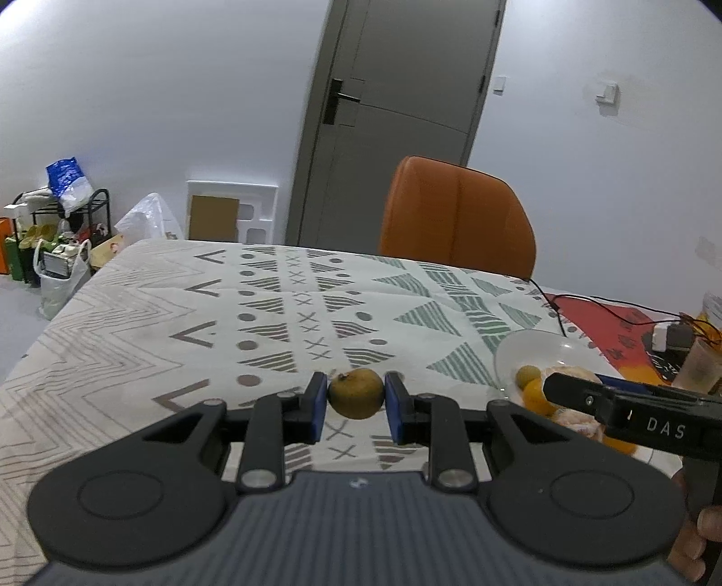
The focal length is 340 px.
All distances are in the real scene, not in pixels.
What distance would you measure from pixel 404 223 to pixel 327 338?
1.436 ft

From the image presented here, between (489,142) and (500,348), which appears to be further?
(489,142)

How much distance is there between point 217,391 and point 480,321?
315 millimetres

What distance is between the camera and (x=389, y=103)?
1411 millimetres

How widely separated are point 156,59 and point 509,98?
168.1cm

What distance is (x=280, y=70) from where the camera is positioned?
1234 millimetres

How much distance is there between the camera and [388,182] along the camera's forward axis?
5.336ft

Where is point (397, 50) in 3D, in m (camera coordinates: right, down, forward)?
(0.188, -1.198, 1.267)

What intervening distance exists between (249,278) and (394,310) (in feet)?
0.57

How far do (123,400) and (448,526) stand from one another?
239mm

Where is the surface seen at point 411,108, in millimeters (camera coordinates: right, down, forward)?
(262, -946, 1444)

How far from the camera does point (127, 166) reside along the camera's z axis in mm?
1274

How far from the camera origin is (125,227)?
48.48 inches

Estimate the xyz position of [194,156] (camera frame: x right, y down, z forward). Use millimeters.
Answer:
(-777, -687, 1354)

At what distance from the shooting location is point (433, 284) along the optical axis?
1.509 ft

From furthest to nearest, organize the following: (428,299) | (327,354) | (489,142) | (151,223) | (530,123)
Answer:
(489,142)
(151,223)
(530,123)
(428,299)
(327,354)

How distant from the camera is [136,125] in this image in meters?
1.18

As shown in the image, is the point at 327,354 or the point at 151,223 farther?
the point at 151,223

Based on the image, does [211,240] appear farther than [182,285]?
Yes

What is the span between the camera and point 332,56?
1238 mm

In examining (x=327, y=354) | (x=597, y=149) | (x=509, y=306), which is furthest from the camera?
(x=597, y=149)

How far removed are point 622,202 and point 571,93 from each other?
0.50 metres

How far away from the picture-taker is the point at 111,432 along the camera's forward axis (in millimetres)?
169
